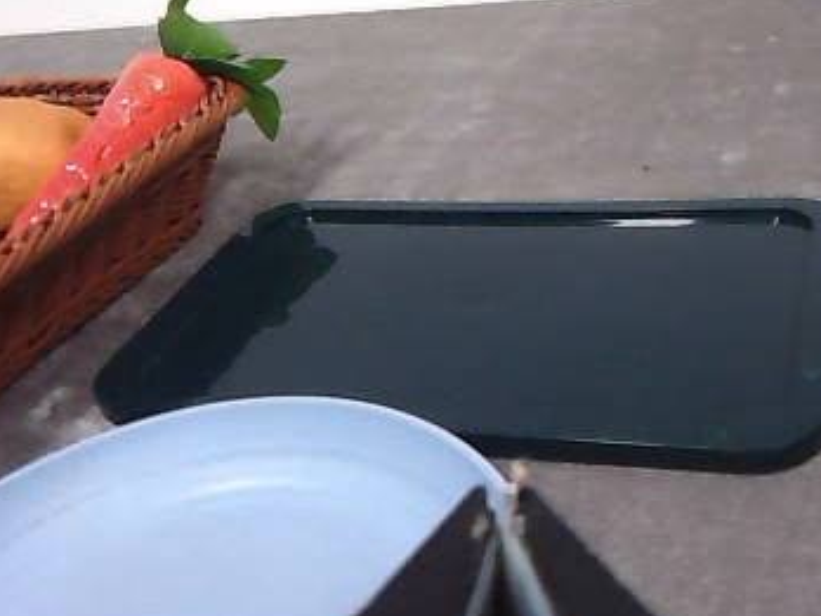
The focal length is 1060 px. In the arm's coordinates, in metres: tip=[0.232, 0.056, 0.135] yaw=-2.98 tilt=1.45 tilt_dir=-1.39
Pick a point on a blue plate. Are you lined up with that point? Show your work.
Blue plate: at (130, 598)
Spot straight below the gripper: below the picture
Gap right in the picture ≈ -0.120 m
Gap up in the picture ≈ 0.130 m
Picture right, in the arm's axes = (cos(yaw), sin(yaw)) = (cos(-2.98), sin(-2.98)) = (-0.987, -0.161)
Picture up, in the arm's axes = (-sin(yaw), cos(yaw)) = (0.161, -0.987)
Move = gap right * picture right + gap up * picture up = -0.120 * (-0.987, -0.161) + 0.130 * (0.161, -0.987) = (0.139, -0.109) m
Target = tip + move = (0.232, 0.056) + (0.139, -0.109) = (0.371, -0.053) m
Length of the move = sqrt(0.139^2 + (-0.109)^2) = 0.177 m
Lined up (within 0.02 m)? 0.177 >= 0.02, so no
